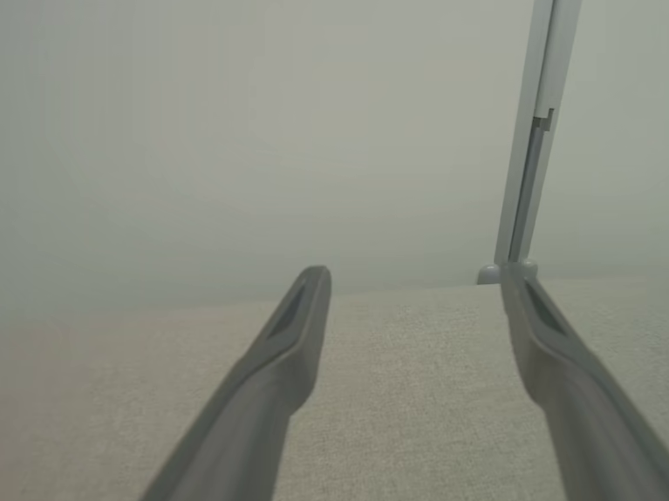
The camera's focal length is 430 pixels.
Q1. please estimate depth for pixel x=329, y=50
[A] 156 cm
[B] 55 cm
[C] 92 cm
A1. [B] 55 cm

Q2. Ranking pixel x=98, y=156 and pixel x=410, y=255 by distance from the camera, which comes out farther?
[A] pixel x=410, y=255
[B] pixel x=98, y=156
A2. [A] pixel x=410, y=255

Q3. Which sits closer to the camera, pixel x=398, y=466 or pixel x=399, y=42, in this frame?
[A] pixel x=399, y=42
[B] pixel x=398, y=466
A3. [B] pixel x=398, y=466

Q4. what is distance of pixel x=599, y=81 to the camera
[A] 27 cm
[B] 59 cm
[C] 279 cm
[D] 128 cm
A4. [B] 59 cm

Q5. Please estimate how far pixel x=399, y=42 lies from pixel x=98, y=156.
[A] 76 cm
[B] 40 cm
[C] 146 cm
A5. [B] 40 cm

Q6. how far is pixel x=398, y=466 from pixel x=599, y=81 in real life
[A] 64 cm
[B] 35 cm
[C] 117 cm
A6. [A] 64 cm

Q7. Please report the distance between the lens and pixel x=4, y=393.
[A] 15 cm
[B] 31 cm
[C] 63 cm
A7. [B] 31 cm

